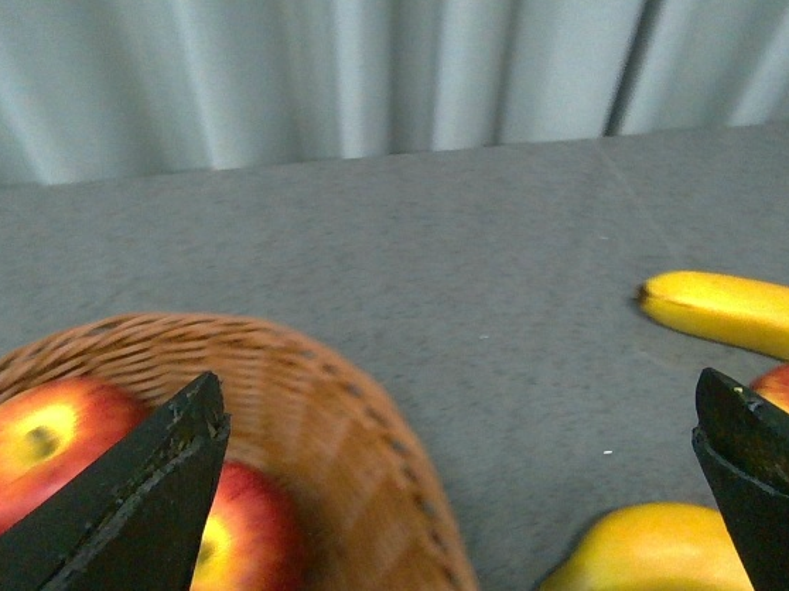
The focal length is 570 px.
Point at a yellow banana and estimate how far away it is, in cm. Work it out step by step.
Pixel: (776, 321)
Edges: (741, 345), (757, 280)
Span in the image = √((757 − 741)² + (345 − 280)²) = 67 px
Physical span ≈ 4.0 cm
Distance = focal length × physical span ÷ span in the image = 570 × 4.0 ÷ 67 = 34.0 cm
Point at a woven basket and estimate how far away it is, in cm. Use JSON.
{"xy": [316, 422], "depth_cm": 25.5}
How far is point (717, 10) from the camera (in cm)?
47.5
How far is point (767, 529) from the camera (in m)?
0.08
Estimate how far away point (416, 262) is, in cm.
40.1
